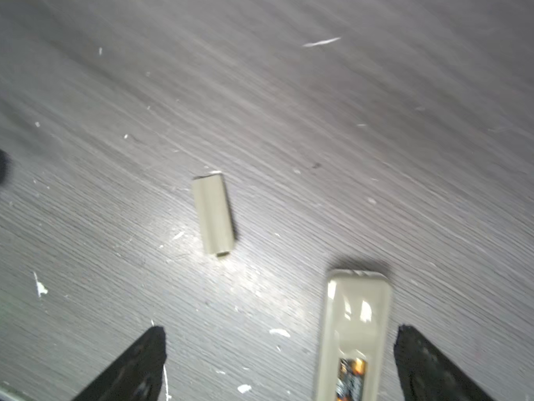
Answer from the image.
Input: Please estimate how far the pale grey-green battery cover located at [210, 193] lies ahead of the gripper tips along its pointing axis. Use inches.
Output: 4.7 inches
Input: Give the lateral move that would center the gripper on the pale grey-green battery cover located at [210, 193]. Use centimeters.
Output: 5.4 centimeters to the left
